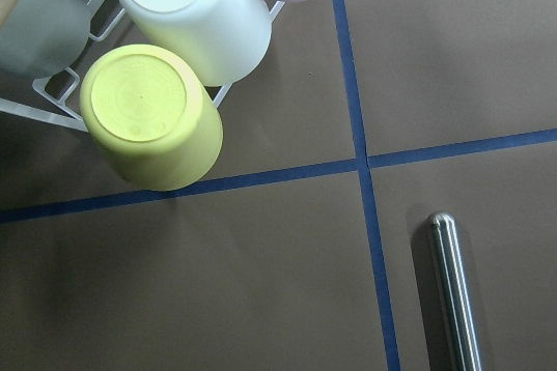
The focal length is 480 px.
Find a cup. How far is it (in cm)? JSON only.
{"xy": [150, 115], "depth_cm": 23.3}
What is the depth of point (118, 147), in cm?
23.1
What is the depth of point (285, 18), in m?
0.393
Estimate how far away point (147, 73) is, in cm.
23.4
